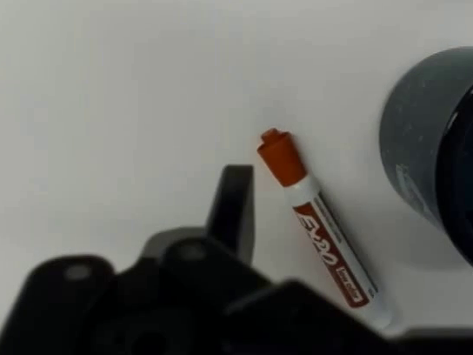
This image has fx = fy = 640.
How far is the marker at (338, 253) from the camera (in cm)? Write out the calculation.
Real span: about 12.4 cm
Opposite edges: (267, 131), (381, 327)
Span in the image = sqrt((381 - 267)^2 + (327 - 131)^2) = 227 px
Distance from the camera = focal length * real span / span in the image = 640 * 12.4 / 227 = 35.0 cm
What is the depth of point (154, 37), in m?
0.309
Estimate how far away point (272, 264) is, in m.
0.335
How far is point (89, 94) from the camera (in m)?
0.307
